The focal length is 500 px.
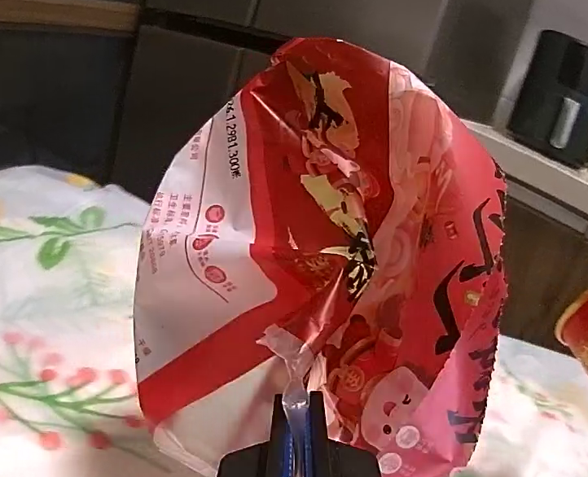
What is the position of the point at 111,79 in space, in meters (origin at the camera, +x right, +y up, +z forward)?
(-0.464, 0.417, 1.175)

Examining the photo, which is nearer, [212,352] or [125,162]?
[212,352]

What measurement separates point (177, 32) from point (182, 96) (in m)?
0.153

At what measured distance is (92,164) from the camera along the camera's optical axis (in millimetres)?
1250

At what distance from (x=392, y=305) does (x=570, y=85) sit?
3.697 feet

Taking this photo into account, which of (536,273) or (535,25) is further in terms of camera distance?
(535,25)

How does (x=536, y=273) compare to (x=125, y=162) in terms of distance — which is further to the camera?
(x=125, y=162)

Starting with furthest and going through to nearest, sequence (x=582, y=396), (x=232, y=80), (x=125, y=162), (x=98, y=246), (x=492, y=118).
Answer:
(x=492, y=118) → (x=125, y=162) → (x=232, y=80) → (x=582, y=396) → (x=98, y=246)

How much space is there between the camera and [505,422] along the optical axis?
1.052 feet

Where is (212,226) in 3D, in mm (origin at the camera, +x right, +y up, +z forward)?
(-23, 4, 141)

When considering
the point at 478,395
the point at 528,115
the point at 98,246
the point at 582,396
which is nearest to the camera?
the point at 478,395

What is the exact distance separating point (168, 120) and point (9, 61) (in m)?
0.398

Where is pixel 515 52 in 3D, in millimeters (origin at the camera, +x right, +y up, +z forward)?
(624, 544, 1248)

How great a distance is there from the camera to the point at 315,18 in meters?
0.835

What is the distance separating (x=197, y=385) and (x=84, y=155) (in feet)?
4.076

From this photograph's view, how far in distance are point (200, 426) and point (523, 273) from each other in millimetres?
850

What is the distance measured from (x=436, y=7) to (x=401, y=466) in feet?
2.524

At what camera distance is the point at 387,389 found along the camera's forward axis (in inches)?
4.87

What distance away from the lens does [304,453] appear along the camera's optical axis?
9.9 cm

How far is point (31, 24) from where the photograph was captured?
913 mm

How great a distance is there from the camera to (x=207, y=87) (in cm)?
99.7

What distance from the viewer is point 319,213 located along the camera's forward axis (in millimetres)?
137

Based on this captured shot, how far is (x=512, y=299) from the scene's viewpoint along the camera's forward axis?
0.867 metres
